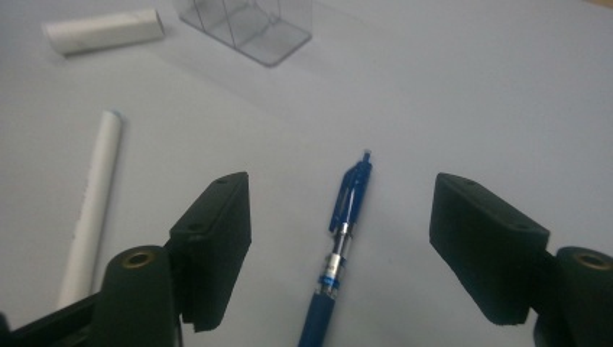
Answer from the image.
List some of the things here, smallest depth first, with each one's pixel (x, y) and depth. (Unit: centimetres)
white cylinder: [77, 284], 16.1 cm
blue pen: [356, 180], 19.3 cm
white cylinder: [83, 35], 26.5 cm

